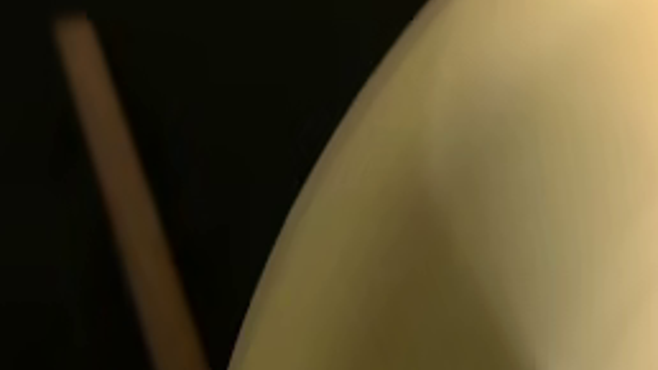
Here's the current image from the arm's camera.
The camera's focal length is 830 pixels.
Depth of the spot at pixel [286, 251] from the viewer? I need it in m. The spot at pixel [286, 251] sits about 0.10 metres away.
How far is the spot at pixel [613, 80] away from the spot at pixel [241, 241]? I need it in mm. Looks like 50 millimetres.
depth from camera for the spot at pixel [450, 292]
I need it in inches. About 4 inches from the camera.
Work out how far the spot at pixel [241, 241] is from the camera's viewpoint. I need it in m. The depth is 0.10 metres.
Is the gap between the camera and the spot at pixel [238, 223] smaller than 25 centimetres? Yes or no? Yes
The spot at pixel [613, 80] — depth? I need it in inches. I'd say 4 inches.
